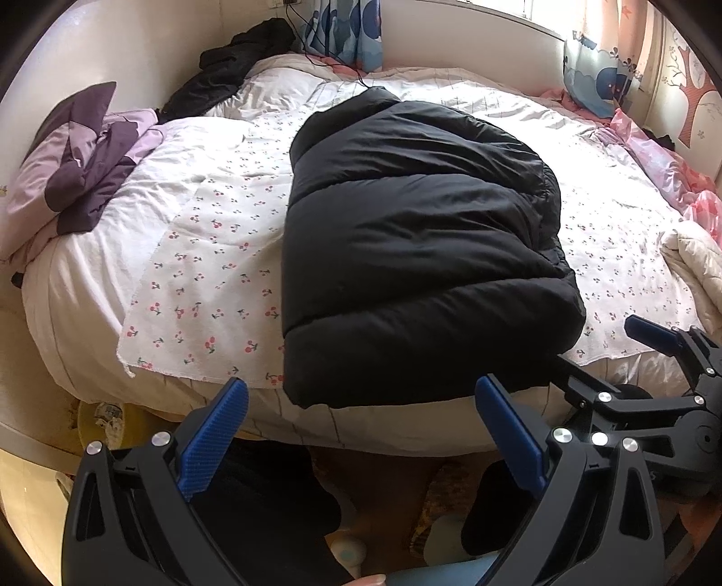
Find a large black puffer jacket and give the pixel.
(415, 252)
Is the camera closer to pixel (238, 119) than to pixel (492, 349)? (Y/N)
N
